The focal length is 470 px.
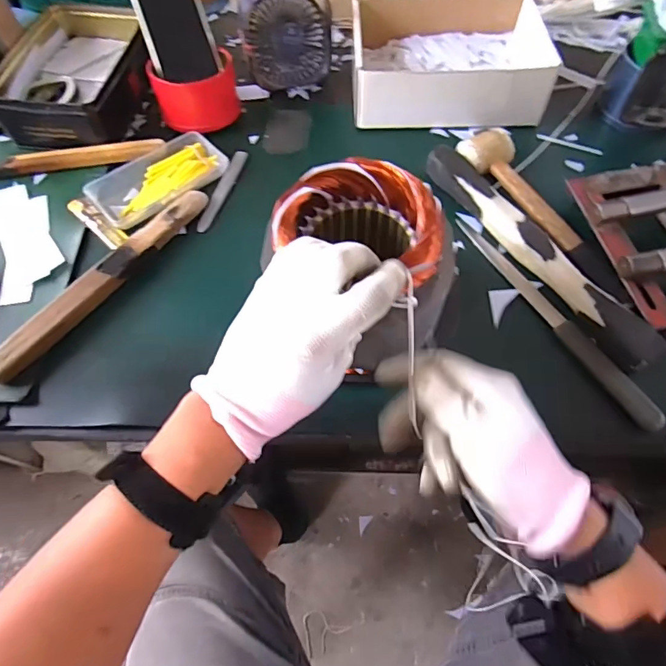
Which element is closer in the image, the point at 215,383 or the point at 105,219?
the point at 215,383

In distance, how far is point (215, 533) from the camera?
1.779 ft

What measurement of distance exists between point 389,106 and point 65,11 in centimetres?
48.8

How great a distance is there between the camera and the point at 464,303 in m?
0.49

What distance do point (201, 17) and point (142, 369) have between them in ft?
1.50

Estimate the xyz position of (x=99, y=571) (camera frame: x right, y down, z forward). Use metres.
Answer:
(-0.126, 0.128, 0.259)

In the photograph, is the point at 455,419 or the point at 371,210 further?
the point at 371,210

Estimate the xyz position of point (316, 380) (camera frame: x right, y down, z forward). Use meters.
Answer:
(-0.010, 0.029, 0.293)

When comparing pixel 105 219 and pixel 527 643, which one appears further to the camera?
pixel 105 219

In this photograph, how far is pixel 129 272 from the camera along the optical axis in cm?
50.5

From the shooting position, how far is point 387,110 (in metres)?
0.60

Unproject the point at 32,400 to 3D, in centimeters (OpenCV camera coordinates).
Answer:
(-27.7, 6.2, 44.3)

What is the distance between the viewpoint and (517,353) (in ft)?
1.51

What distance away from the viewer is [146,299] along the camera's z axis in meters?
0.51

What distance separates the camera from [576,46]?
713mm

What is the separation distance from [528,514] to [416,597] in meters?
0.88

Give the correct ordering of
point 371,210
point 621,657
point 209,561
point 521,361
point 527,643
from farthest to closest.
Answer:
point 209,561 → point 521,361 → point 371,210 → point 527,643 → point 621,657

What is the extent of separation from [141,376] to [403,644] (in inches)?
34.09

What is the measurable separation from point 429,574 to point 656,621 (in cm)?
86.0

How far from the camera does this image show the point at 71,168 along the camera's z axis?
0.59m

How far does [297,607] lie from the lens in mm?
1035

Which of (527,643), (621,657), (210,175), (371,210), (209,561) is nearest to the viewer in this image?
(621,657)

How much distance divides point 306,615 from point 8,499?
72.8cm
